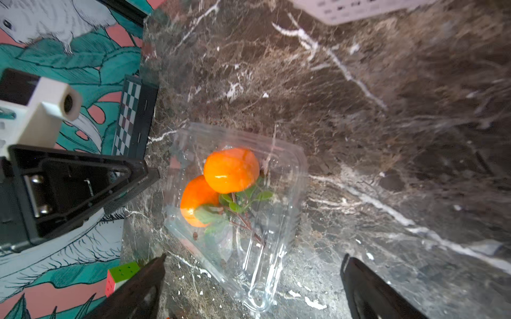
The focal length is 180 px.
Q1. How far must the end effector travel sideways and vertically to aim directly at the orange seen at column 231, row 166 in centimetres? Round it. Say it as you would aloud.
A1. left: two centimetres; up: one centimetre

Q2. how much do i slide the jaws over and up or down so they're lined up on the white basket seen at column 334, row 12
Measure in centimetres. Round it. Say it as you would aloud.
A2. right: seven centimetres; up: thirteen centimetres

Q3. Tell me how much farther the gripper must advance to line up with the white basket seen at column 334, row 12. Measure in centimetres. Round it. Say it as you would aloud.
A3. thirteen centimetres

Q4. How much left-right adjustment before the fingers are lined up with the container seen at column 240, row 253 in centimetres? Round it. Say it as you would aloud.
A4. left: two centimetres

Q5. Depth estimate for the orange seen at column 231, row 166, please. Measure in centimetres. Round it. Say it as you would aloud.
A5. eighteen centimetres

